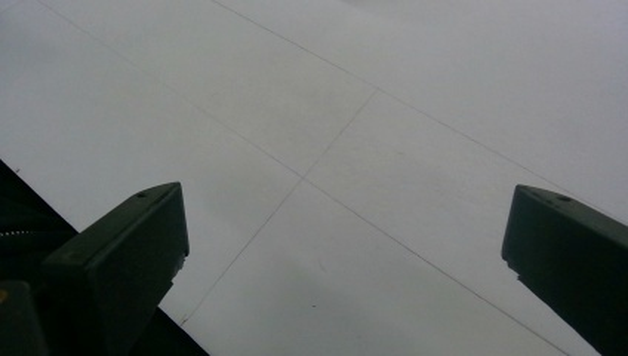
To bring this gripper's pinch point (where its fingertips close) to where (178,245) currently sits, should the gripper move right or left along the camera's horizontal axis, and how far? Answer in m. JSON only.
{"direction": "left", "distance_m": 0.045}

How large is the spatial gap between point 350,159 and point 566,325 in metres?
0.151

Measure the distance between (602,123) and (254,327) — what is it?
27.2cm

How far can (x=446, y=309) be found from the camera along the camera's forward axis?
0.579 ft

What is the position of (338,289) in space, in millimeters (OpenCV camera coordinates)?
(14, 63, 181)

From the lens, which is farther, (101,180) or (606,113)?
(606,113)

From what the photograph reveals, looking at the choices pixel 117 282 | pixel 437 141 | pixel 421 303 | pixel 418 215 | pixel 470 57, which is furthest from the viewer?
pixel 470 57

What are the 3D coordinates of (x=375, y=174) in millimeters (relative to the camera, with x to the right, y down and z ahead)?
(41, -2, 212)

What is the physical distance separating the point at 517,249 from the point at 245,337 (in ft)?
0.457

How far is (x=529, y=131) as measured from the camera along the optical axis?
22.6cm

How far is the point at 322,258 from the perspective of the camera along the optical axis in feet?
0.616

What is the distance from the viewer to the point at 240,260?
0.614ft

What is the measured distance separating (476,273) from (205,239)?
0.524 ft

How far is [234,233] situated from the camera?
0.637ft

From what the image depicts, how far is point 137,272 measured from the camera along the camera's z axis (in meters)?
0.067

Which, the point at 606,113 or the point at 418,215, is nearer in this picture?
the point at 418,215

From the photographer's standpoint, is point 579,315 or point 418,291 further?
point 418,291

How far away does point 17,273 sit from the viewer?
174 mm

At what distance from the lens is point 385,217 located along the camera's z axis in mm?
199

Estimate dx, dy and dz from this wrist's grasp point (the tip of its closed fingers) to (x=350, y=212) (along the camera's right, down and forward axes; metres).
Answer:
(0.014, 0.015, 0.088)

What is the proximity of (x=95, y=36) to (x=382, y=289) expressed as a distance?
0.296 metres

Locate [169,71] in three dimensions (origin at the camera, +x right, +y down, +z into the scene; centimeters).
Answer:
(-11.2, -8.2, 24.9)

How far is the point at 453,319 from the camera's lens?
17.4 centimetres

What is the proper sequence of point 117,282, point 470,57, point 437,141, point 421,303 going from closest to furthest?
point 117,282
point 421,303
point 437,141
point 470,57

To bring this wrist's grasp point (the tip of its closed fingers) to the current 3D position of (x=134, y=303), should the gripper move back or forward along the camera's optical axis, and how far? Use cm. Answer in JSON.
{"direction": "back", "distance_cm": 4.7}

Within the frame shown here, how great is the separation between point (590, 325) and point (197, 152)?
0.209 meters

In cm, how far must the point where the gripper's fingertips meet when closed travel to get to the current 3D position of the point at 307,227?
8.8
